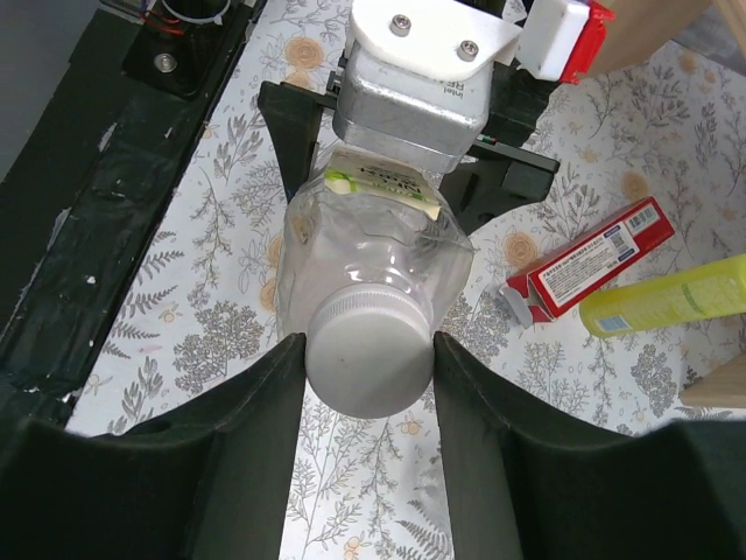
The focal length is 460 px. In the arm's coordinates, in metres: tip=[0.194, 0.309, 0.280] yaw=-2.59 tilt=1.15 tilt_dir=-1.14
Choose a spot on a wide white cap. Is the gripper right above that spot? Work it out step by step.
Wide white cap: pixel (368, 347)
Going straight down, the gripper lands at: (369, 344)
Gap right in the picture ~ -0.004 m
Gap up in the picture ~ -0.003 m
Picture right, in the arm's axes = (cos(yaw), sin(yaw)) = (cos(-2.59), sin(-2.59)) = (-0.852, -0.524)
Picture up, in the arm's axes = (-sin(yaw), cos(yaw)) = (0.524, -0.852)
Move = gap right * picture right + gap up * picture up = -0.004 * (-0.852, -0.524) + (-0.003) * (0.524, -0.852) = (0.002, 0.005) m
Goal = tip + move = (0.194, 0.309) + (0.002, 0.005) = (0.196, 0.314) m
Distance to move = sqrt(0.002**2 + 0.005**2) = 0.005 m
Lined up (within 0.02 m)? 0.005 < 0.02, so yes
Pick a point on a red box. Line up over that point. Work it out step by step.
Red box: pixel (561, 279)
Going straight down, the gripper lands at: (369, 344)
Gap right in the picture ~ 0.242 m
Gap up in the picture ~ 0.099 m
Picture right, in the arm's axes = (cos(yaw), sin(yaw)) = (cos(-2.59), sin(-2.59)) = (-0.852, -0.524)
Picture up, in the arm's axes = (-sin(yaw), cos(yaw)) = (0.524, -0.852)
Move = gap right * picture right + gap up * picture up = 0.242 * (-0.852, -0.524) + 0.099 * (0.524, -0.852) = (-0.154, -0.211) m
Goal = tip + move = (0.194, 0.309) + (-0.154, -0.211) = (0.040, 0.098) m
Distance to move = sqrt((-0.154)**2 + (-0.211)**2) = 0.261 m
Lined up before the move (within 0.02 m)? 0.261 >= 0.02, so no
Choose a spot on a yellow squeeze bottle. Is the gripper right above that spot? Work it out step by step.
Yellow squeeze bottle: pixel (711, 291)
Going straight down, the gripper lands at: (369, 344)
Gap right in the picture ~ 0.295 m
Gap up in the picture ~ 0.065 m
Picture right, in the arm's axes = (cos(yaw), sin(yaw)) = (cos(-2.59), sin(-2.59)) = (-0.852, -0.524)
Picture up, in the arm's axes = (-sin(yaw), cos(yaw)) = (0.524, -0.852)
Move = gap right * picture right + gap up * picture up = 0.295 * (-0.852, -0.524) + 0.065 * (0.524, -0.852) = (-0.217, -0.210) m
Goal = tip + move = (0.194, 0.309) + (-0.217, -0.210) = (-0.023, 0.099) m
Distance to move = sqrt((-0.217)**2 + (-0.210)**2) = 0.302 m
Lined up (within 0.02 m)? 0.302 >= 0.02, so no
